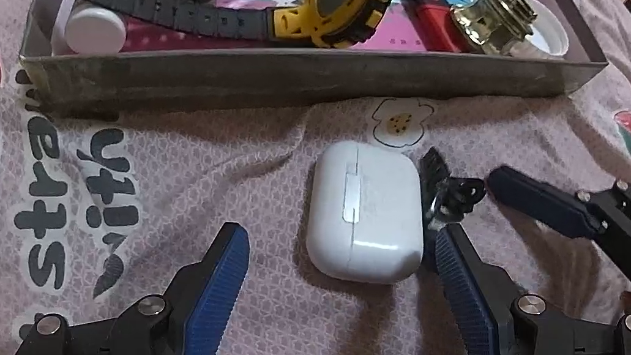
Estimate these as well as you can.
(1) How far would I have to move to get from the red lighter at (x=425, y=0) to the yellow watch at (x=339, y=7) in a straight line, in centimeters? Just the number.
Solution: 6.7
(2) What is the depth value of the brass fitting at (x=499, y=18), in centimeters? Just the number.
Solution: 16.9
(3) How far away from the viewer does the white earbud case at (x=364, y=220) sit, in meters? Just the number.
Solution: 0.132
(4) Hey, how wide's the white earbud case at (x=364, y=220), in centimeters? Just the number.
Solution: 4.3
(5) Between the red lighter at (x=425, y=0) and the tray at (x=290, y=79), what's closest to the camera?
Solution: tray
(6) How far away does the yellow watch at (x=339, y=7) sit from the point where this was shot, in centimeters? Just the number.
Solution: 14.9
